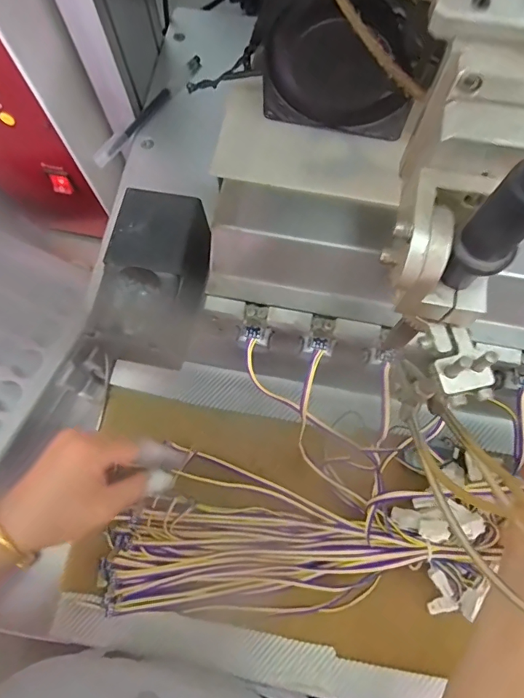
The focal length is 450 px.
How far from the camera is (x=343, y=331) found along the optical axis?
0.971 ft

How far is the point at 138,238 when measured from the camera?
0.991ft

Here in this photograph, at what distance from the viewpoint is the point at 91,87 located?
39.0 cm

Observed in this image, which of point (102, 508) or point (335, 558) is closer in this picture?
point (102, 508)

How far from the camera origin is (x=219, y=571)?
412 millimetres

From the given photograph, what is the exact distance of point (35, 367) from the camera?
1.423ft

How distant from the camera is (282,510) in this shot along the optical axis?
1.374ft

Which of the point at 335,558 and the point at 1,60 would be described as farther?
the point at 335,558

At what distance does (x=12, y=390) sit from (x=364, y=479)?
35.2cm

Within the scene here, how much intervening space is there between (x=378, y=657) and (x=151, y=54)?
586mm

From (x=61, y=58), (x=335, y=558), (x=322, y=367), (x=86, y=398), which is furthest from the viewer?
(x=86, y=398)

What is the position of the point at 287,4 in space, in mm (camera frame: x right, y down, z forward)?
(13, -175, 230)

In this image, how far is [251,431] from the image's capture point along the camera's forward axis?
0.45 meters

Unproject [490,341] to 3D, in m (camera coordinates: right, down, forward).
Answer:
(0.146, -0.005, 0.288)

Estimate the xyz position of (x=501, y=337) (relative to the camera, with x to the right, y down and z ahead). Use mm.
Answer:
(153, -8, 289)

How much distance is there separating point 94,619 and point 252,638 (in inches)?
5.69

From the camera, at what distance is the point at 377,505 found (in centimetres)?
37.0

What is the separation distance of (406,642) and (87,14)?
1.852 ft

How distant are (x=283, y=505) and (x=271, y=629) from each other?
0.11 metres

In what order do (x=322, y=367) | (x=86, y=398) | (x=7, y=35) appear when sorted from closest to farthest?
(x=7, y=35)
(x=322, y=367)
(x=86, y=398)

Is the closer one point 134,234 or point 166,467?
point 134,234

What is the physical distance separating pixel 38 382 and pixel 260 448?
0.726 feet

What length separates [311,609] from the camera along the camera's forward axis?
404mm
